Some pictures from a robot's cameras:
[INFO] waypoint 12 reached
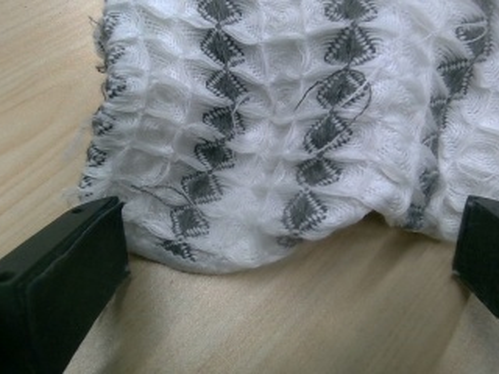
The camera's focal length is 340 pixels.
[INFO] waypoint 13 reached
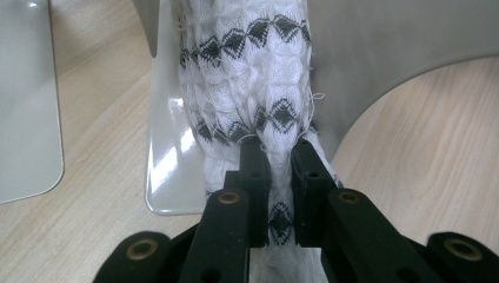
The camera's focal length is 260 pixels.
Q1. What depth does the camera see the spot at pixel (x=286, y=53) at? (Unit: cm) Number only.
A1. 9.2

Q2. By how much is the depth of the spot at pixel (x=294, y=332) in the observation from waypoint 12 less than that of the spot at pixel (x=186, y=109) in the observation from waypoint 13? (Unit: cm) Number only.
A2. 4.2

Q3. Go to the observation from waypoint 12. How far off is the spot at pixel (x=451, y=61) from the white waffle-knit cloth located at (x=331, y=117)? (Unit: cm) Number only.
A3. 3.4

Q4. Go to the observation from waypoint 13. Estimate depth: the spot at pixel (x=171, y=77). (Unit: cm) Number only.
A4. 14.3

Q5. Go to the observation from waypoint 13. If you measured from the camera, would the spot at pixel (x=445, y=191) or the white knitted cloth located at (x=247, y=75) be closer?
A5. white knitted cloth located at (x=247, y=75)

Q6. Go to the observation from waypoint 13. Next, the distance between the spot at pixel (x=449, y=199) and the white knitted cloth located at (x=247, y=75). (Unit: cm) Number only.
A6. 13.8

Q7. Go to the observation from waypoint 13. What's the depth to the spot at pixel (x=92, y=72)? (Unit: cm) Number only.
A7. 13.6

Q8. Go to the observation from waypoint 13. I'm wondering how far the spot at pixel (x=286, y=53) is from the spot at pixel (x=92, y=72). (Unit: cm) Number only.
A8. 10.7

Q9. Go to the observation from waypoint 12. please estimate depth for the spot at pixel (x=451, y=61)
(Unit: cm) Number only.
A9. 8.1

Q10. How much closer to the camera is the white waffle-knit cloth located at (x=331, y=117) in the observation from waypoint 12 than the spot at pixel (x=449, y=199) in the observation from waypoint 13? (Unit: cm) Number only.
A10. 6.8

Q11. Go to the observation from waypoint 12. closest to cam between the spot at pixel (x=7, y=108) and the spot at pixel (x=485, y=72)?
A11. spot at pixel (x=485, y=72)

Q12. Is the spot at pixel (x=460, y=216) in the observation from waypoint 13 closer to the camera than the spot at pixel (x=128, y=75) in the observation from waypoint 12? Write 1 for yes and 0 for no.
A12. 0

